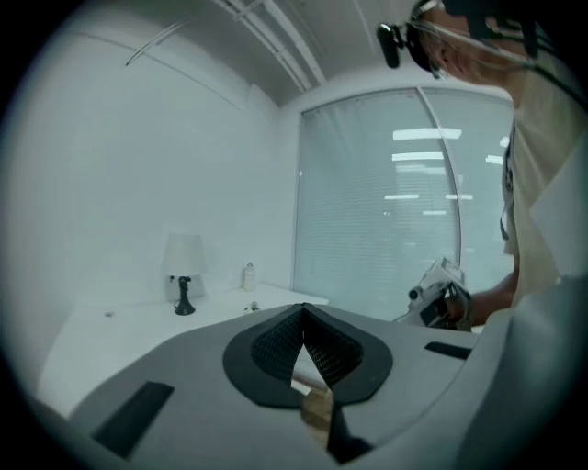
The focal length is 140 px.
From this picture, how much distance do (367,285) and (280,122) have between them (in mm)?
1635

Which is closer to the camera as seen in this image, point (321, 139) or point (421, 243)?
point (421, 243)

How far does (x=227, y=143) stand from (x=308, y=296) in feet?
3.930

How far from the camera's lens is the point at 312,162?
100.7 cm

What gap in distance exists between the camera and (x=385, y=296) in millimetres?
712

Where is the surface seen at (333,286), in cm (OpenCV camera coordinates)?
(21.6, 33.2, 85.6)

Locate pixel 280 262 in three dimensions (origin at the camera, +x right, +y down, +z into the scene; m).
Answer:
(-0.147, 0.200, 1.030)

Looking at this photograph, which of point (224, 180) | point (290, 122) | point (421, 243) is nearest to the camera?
point (421, 243)

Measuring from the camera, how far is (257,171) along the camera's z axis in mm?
1075

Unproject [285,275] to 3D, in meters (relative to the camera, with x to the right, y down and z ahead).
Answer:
(-0.111, 0.299, 1.005)

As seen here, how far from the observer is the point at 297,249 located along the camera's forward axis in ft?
3.281

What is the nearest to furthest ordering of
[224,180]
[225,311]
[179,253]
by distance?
[179,253] → [225,311] → [224,180]

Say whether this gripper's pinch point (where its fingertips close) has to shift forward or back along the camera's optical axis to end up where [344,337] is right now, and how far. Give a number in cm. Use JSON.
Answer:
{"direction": "back", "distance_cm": 4.6}

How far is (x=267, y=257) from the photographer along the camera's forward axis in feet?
3.552

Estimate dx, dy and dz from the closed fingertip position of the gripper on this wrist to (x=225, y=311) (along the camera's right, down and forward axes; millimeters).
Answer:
(-346, 292, 431)

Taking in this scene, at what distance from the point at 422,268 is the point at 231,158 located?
1.423m

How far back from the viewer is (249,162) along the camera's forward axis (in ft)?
3.281

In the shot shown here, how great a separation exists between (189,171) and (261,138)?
73.1cm

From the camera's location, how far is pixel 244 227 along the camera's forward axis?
989mm

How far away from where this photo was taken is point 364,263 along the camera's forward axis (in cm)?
79.0

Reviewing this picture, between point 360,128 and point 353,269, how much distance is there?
1022 millimetres

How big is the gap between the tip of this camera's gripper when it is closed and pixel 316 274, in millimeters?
841

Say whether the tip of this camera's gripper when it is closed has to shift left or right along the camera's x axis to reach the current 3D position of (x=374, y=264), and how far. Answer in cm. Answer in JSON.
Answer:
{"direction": "right", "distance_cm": 43.1}

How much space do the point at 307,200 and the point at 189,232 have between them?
791 mm

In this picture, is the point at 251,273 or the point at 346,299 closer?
the point at 346,299

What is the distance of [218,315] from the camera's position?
0.495 meters
